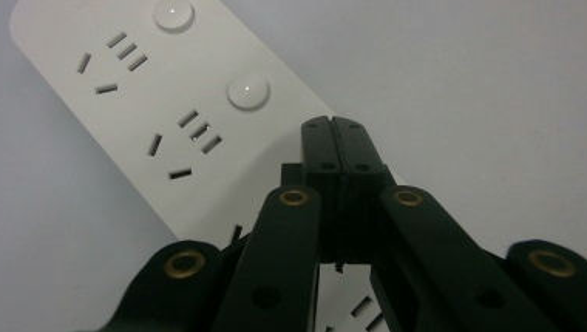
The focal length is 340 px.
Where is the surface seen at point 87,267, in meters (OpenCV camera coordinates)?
(-0.084, 0.042, 0.140)

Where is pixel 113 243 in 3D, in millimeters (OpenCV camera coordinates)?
(-75, 32, 142)

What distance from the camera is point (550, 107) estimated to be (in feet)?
0.489

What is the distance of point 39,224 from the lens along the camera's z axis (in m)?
0.145

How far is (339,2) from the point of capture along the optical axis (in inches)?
6.50

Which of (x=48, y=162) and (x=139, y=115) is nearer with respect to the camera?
(x=139, y=115)

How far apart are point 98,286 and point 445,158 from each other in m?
0.156

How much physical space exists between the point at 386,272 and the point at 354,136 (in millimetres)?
40

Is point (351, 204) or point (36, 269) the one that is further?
point (36, 269)

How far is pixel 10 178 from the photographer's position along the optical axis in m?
0.150

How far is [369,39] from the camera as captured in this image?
0.525 ft

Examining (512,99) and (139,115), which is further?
(512,99)

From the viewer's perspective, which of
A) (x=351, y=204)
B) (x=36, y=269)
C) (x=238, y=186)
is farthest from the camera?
(x=36, y=269)

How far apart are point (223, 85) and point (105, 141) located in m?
0.045

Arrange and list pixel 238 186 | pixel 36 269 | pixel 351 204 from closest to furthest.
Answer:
pixel 351 204 < pixel 238 186 < pixel 36 269

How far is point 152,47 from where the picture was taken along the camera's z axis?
126mm

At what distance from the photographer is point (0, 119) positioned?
6.16 inches

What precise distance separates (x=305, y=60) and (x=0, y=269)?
156mm

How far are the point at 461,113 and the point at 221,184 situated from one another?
111mm

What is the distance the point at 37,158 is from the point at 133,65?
6.9cm

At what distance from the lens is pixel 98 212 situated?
0.145m

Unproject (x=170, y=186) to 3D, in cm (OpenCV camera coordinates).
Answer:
(-4.1, 0.7, 11.5)

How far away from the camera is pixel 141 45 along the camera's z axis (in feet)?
0.414
